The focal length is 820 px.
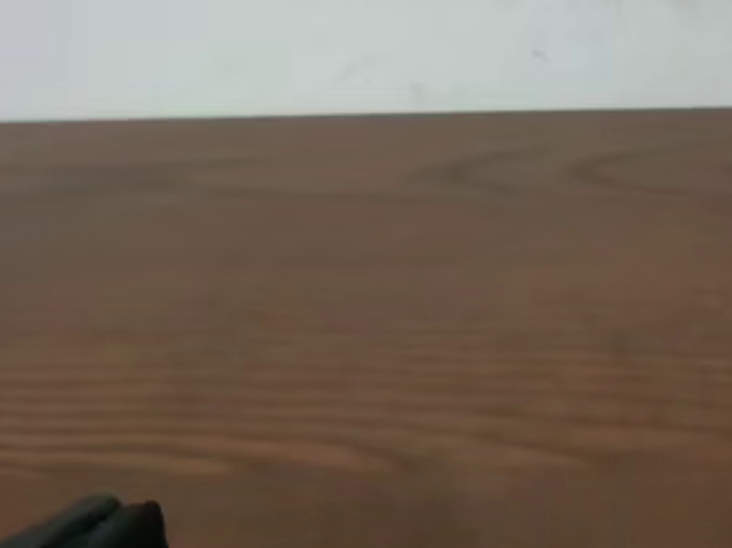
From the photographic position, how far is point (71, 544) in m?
0.087

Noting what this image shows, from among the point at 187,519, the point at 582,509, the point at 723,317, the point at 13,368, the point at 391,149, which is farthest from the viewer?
the point at 391,149

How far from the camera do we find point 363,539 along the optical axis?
299 millimetres

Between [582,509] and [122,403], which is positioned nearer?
[582,509]

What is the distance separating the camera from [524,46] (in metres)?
0.570

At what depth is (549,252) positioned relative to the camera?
436mm

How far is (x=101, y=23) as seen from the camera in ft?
2.014

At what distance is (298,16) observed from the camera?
58.6 cm

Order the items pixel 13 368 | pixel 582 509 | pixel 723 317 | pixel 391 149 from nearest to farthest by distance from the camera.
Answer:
pixel 582 509 → pixel 723 317 → pixel 13 368 → pixel 391 149

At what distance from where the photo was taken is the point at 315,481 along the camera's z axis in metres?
0.326

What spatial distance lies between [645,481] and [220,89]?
0.443 m

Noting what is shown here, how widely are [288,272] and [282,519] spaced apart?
165mm

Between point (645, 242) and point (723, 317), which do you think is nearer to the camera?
point (723, 317)

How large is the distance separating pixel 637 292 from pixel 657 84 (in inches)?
9.43

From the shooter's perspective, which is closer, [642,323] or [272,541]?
[272,541]

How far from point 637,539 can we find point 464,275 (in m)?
0.184

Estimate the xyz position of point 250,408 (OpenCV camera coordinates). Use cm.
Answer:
(-4.7, 5.7, 36.6)

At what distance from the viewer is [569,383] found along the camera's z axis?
35.0 centimetres

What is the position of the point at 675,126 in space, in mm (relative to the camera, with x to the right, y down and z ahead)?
(218, -105, 549)

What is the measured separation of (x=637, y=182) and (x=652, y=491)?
249 millimetres

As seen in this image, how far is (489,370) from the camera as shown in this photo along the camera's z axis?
364 mm

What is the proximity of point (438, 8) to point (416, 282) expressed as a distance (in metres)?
0.235

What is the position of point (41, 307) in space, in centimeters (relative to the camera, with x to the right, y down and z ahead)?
(-15.8, 1.7, 45.1)
